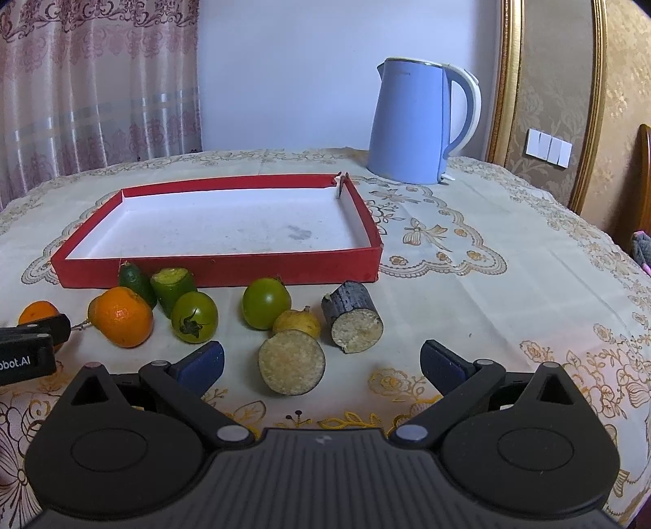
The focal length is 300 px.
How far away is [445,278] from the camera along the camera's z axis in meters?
0.277

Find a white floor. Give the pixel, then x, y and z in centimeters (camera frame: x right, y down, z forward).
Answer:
(227,229), at (-10.7, -4.6, 32.9)

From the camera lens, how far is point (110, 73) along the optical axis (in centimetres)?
70.8

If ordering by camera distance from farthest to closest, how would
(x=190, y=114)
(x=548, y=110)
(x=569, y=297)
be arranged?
(x=190, y=114) → (x=548, y=110) → (x=569, y=297)

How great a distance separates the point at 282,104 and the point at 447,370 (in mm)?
1249

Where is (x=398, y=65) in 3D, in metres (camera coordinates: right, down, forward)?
(0.131, -0.355, 0.427)

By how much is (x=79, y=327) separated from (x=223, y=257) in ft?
0.465

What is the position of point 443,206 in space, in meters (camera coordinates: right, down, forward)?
(0.184, -0.099, 0.433)

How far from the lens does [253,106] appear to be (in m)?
1.138

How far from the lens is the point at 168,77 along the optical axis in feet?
3.292

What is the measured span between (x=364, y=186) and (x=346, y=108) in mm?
758

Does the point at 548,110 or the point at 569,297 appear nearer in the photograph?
the point at 569,297

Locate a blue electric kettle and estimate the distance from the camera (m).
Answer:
(411,122), 0.468 m

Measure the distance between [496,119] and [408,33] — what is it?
43.9 cm

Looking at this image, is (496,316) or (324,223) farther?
(324,223)

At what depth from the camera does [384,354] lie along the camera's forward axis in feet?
0.648

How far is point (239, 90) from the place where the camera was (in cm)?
110.9

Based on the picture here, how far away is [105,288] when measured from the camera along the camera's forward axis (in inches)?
9.06

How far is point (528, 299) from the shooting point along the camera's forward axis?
0.253 meters
